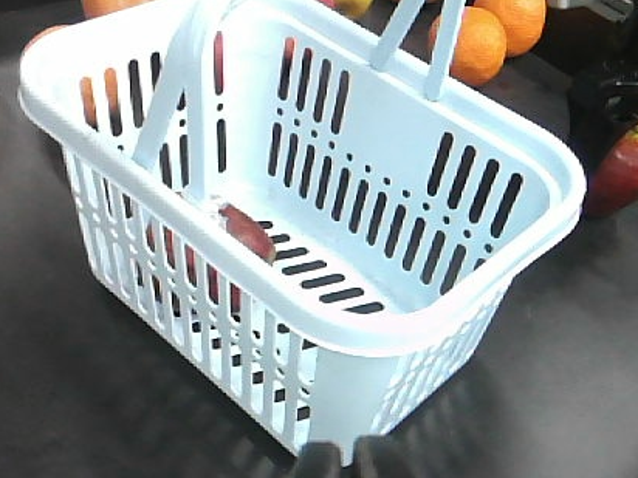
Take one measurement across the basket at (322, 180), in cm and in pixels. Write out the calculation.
Physical size ~ 24.4 cm
Edges: (113, 292), (480, 96)
Apparent size = sqrt((480 - 113)**2 + (292 - 96)**2) = 416 px
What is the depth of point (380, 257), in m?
0.53
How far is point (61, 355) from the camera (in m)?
0.46
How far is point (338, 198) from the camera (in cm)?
55.4
